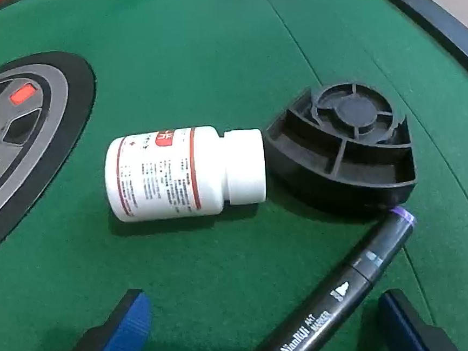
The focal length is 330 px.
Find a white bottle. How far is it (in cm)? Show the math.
Position in the image: (184, 172)
Edges: (104, 179), (264, 165)
Size in the image = sqrt((264 - 104)^2 + (179 - 165)^2) = 161 px
Actual size: about 5.9 cm
Distance from the camera = focal length * actual size / size in the image = 330 * 5.9 / 161 = 12.1 cm
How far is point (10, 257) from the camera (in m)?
0.126
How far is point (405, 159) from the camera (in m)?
0.127
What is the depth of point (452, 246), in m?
0.131
